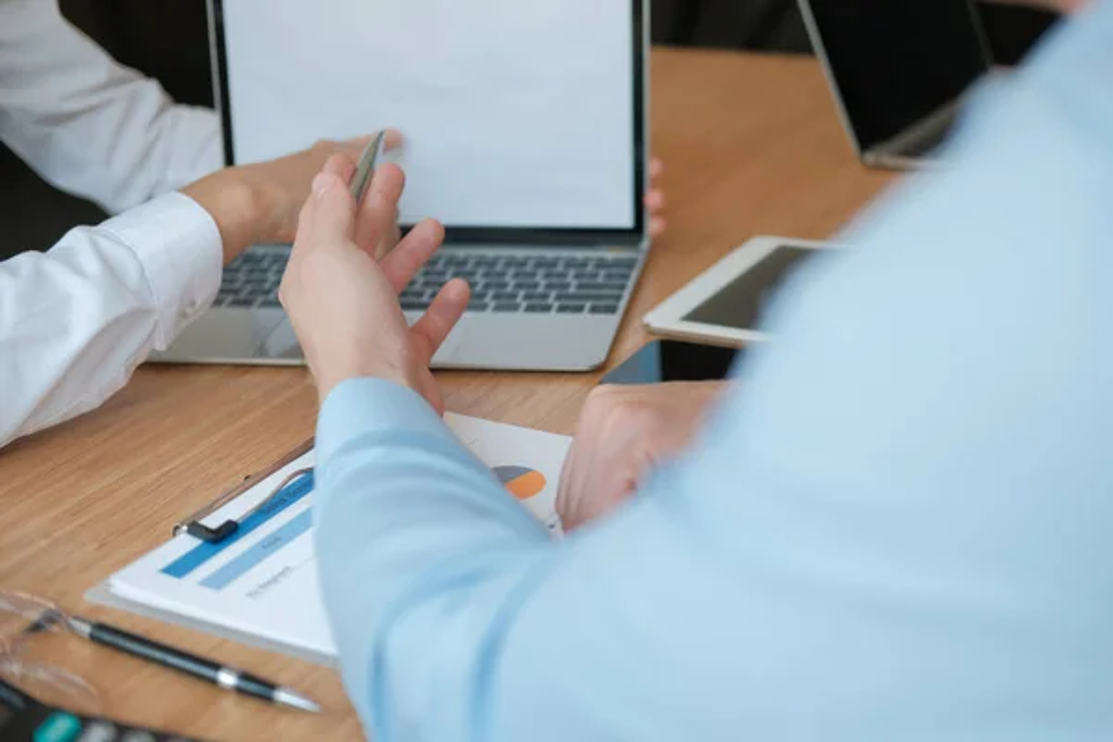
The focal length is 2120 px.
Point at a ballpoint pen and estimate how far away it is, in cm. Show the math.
Position in the image: (188, 665)
Opposite edges: (63, 620), (319, 709)
Apparent size = √((319 - 63)² + (709 - 620)²) = 271 px
Physical size ≈ 12.8 cm
Distance from the camera = focal length × physical size / apparent size = 2120 × 12.8 / 271 = 100.1 cm
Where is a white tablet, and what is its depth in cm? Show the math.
Position in the image: (731, 294)
Opposite edges: (663, 334), (828, 243)
Apparent size = √((828 - 663)² + (334 - 243)²) = 188 px
Physical size ≈ 12.5 cm
Distance from the camera = focal length × physical size / apparent size = 2120 × 12.5 / 188 = 141.0 cm
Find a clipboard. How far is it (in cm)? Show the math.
Position in the image: (282, 546)
Opposite edges: (93, 601), (568, 446)
Apparent size = √((568 - 93)² + (601 - 446)²) = 500 px
Physical size ≈ 25.0 cm
Distance from the camera = focal length × physical size / apparent size = 2120 × 25.0 / 500 = 106.0 cm
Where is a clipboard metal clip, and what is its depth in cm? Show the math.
Position in the image: (229, 496)
Opposite edges: (175, 535), (310, 446)
Apparent size = √((310 - 175)² + (535 - 446)²) = 162 px
Physical size ≈ 8.3 cm
Distance from the camera = focal length × physical size / apparent size = 2120 × 8.3 / 162 = 108.6 cm
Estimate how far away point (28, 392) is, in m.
1.196
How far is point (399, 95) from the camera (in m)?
1.477
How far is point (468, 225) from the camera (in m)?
1.483
